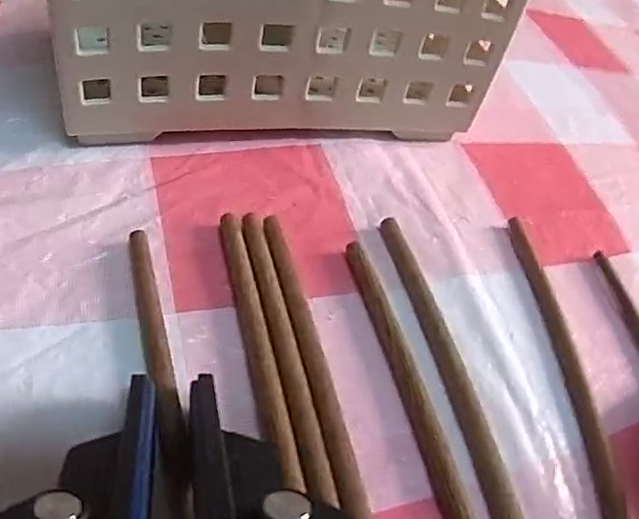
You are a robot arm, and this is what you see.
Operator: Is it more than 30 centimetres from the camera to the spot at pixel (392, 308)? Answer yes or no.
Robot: no
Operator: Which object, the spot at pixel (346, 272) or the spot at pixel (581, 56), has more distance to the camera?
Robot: the spot at pixel (581, 56)
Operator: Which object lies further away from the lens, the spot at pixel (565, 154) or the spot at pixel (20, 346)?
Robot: the spot at pixel (565, 154)
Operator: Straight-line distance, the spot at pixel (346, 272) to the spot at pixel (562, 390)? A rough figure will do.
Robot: 7 centimetres
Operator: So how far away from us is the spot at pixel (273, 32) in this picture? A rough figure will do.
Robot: 16 centimetres
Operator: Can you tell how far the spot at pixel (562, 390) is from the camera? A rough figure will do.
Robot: 16 centimetres
